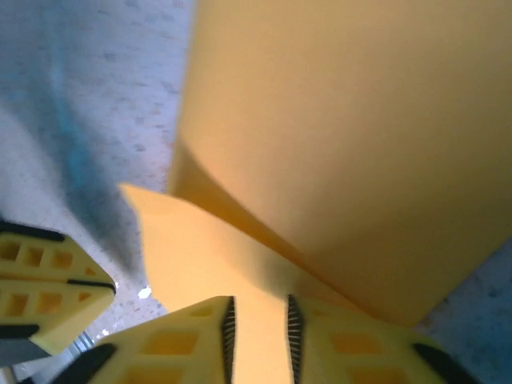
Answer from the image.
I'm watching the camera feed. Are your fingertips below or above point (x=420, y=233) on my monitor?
below
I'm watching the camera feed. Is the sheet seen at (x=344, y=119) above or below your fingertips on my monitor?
above
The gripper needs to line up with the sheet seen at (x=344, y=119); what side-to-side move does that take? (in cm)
1.9 cm to the right
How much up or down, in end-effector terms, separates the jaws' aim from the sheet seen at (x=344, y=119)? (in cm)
5.6 cm up
